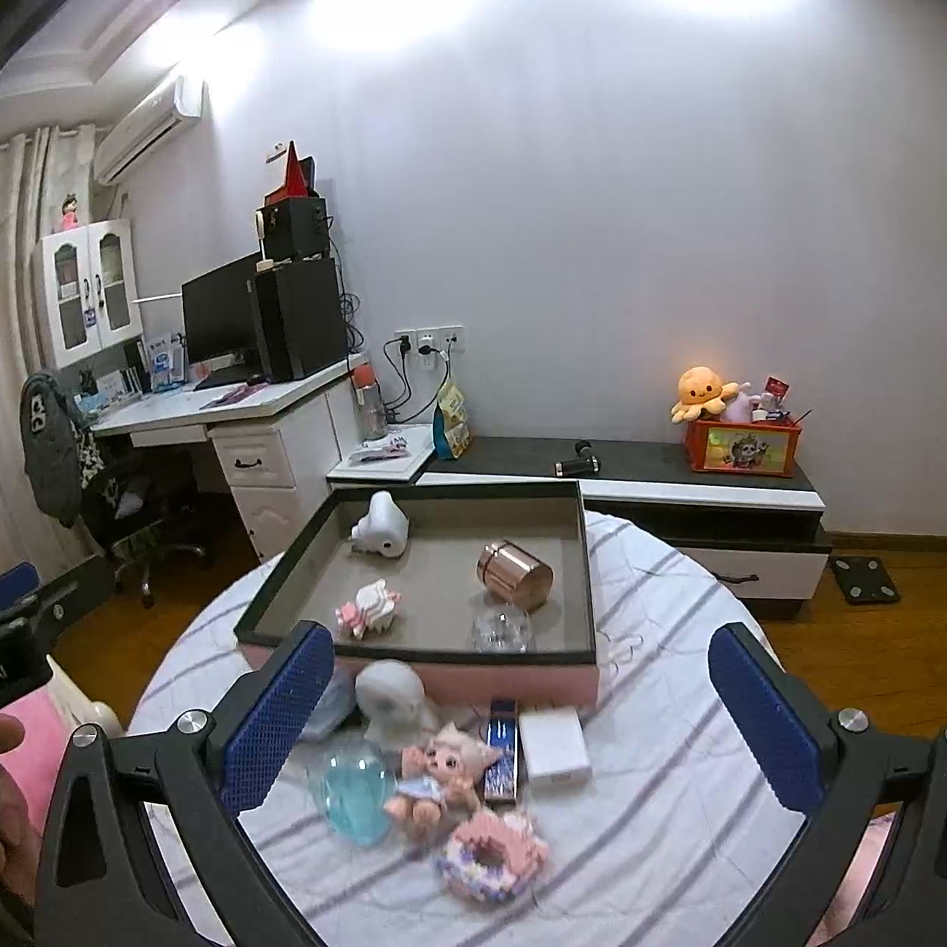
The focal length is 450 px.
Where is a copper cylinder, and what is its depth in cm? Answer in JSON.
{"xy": [514, 573], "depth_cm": 36.2}
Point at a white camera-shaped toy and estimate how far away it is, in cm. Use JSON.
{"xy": [382, 526], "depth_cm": 43.7}
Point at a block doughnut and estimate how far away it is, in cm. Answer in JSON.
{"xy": [489, 853], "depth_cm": 19.0}
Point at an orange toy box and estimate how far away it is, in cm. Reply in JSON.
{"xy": [741, 444], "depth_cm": 116.3}
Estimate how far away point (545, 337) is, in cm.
134.5
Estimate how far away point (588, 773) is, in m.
0.237
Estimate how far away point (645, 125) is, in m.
0.939
